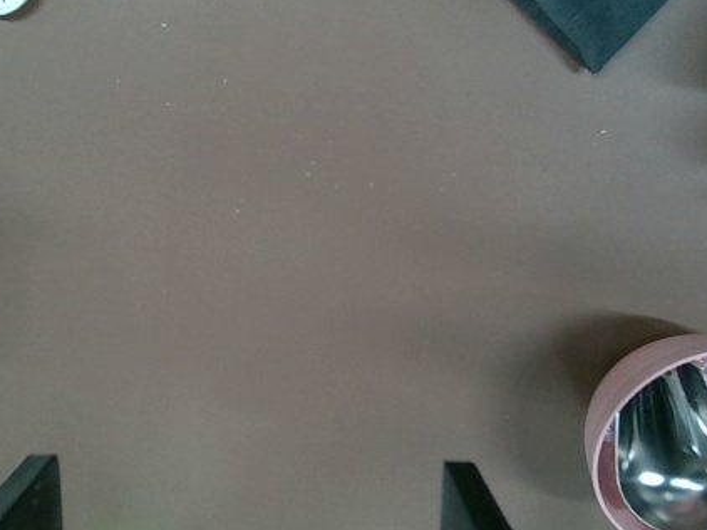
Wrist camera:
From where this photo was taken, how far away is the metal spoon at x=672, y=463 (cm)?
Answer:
59 cm
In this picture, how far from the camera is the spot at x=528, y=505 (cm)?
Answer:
68 cm
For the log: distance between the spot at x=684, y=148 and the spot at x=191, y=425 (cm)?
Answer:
51 cm
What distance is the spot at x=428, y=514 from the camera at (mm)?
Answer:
677 mm
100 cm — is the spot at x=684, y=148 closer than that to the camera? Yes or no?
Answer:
yes
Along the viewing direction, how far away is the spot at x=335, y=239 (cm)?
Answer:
57 cm
